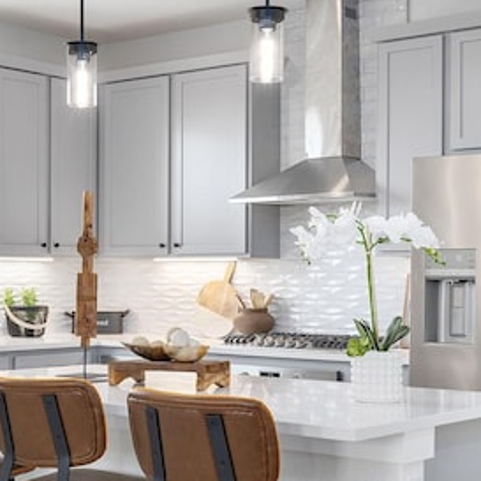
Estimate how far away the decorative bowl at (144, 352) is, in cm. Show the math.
Opposite edges: (124, 345), (165, 346)
Actual span: about 13.0 cm
Span in the image = sqrt((165 - 124)^2 + (346 - 345)^2) = 41 px
Focal length: about 1080 px
Depth = focal length * actual span / span in the image = 1080 * 13.0 / 41 = 342.4 cm
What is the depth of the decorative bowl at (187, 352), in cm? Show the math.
Opposite edges: (166, 352), (208, 349)
Actual span: about 13.1 cm
Span in the image = sqrt((208 - 166)^2 + (352 - 349)^2) = 42 px
Depth = focal length * actual span / span in the image = 1080 * 13.1 / 42 = 336.9 cm
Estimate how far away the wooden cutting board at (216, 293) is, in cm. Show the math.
Opposite edges: (230, 260), (230, 320)
Actual span: about 36.3 cm
Span in the image = 320 - 260 = 60 px
Depth = focal length * actual span / span in the image = 1080 * 36.3 / 60 = 653.4 cm
